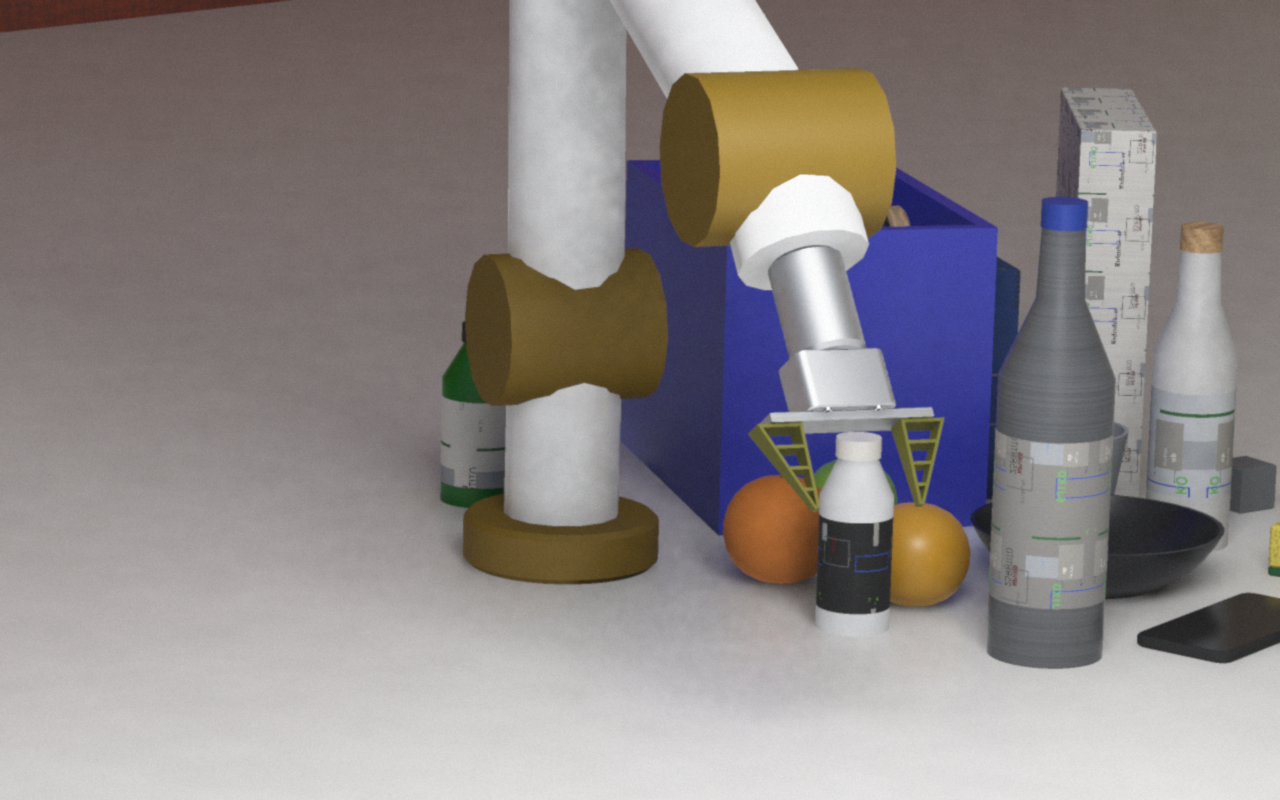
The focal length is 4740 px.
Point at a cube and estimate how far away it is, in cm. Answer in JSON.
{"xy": [1252, 485], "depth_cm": 349.0}
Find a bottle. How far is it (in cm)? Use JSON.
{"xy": [1052, 466], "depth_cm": 303.9}
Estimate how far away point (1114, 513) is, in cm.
335.0
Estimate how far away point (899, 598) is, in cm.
319.1
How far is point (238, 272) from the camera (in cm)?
428.1
